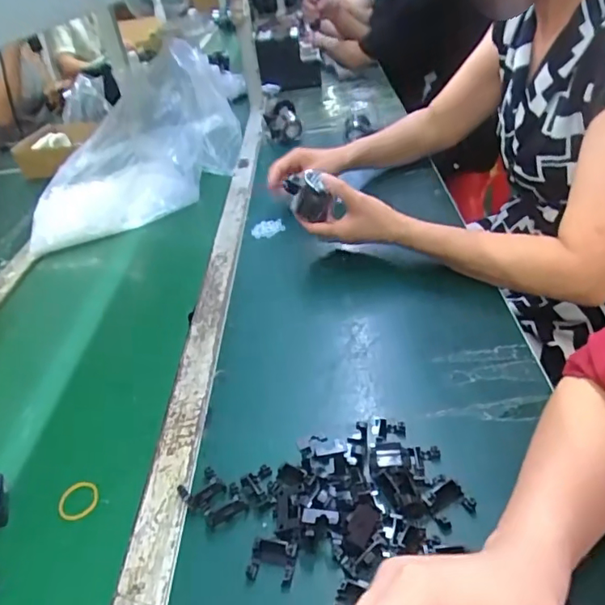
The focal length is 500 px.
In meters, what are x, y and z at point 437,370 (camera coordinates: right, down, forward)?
(0.145, 0.073, 0.538)

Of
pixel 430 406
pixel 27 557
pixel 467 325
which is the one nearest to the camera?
pixel 27 557

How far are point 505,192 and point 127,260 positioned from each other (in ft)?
4.134

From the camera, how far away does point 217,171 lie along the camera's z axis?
3.344 feet

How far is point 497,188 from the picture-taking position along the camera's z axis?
163.4cm

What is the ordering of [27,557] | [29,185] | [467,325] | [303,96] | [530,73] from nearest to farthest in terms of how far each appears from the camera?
[27,557]
[467,325]
[530,73]
[29,185]
[303,96]

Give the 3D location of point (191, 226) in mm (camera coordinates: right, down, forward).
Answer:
(-216, -149, 981)

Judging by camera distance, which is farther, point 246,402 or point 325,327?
point 325,327

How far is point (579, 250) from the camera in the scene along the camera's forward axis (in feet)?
1.846

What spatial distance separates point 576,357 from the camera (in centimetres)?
41.5

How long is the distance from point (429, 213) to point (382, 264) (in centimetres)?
36.0

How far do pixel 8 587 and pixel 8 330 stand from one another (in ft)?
1.268

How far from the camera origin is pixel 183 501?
1.423 ft

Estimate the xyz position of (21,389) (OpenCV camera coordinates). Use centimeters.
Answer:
(-32.9, 10.2, 59.0)

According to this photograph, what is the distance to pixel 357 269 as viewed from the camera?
0.722 meters

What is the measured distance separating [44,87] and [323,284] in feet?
4.262

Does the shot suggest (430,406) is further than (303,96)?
No

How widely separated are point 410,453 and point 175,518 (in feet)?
0.687

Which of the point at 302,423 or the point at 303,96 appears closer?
the point at 302,423

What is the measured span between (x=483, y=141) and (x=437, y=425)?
1205mm

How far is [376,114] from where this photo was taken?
49.16 inches

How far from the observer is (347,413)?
1.641 ft

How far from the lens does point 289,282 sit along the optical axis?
0.713m
